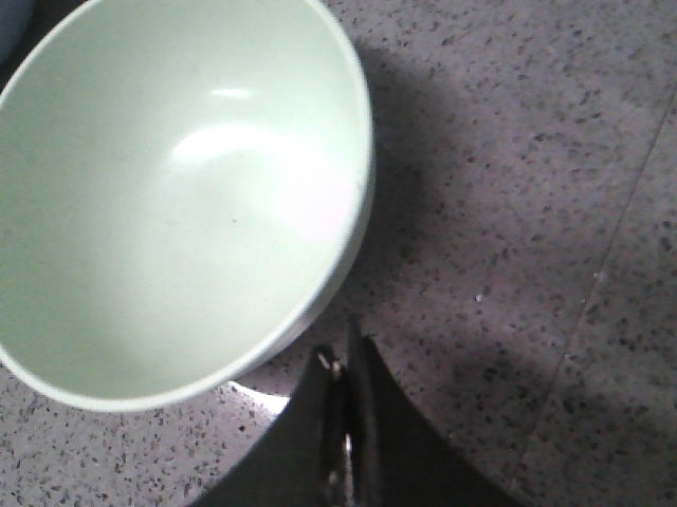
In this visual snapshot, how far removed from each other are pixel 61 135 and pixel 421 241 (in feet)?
0.42

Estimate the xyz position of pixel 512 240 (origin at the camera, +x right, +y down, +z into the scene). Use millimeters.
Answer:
(52, -1, 159)

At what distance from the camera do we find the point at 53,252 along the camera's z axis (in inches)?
7.01

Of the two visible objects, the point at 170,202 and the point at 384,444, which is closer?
the point at 384,444

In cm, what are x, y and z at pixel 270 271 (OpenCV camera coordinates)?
(-2.5, 1.0, 18.0)

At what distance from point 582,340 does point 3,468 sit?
20.9 centimetres

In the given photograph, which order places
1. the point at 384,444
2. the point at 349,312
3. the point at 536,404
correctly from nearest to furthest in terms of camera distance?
the point at 384,444
the point at 536,404
the point at 349,312

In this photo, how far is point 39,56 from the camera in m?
0.17

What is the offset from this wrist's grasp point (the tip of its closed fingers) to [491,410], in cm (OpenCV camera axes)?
(4.2, 1.6, 3.1)

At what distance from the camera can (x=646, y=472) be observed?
132 mm

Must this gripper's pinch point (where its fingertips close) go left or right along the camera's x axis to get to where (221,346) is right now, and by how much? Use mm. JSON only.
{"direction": "left", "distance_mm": 39}

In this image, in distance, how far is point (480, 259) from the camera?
161mm

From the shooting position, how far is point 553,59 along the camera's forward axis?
0.561ft

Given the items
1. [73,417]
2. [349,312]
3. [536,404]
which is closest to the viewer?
[536,404]

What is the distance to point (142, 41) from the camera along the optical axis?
18.4 cm

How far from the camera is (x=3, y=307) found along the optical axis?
0.502 feet

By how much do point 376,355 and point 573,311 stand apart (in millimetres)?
73

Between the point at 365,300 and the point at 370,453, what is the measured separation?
0.316 ft

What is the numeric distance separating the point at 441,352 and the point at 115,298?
112 millimetres

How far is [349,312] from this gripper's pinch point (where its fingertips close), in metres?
0.05

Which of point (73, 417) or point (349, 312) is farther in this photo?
point (73, 417)

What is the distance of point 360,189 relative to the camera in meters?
0.12

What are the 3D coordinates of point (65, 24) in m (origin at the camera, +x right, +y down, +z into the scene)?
(-0.093, -0.073, 0.176)

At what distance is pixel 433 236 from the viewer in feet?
0.55

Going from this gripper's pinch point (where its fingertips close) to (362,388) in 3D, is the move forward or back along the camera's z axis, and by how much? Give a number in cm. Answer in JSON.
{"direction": "back", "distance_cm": 2.5}

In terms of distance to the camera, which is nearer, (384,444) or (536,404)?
(384,444)
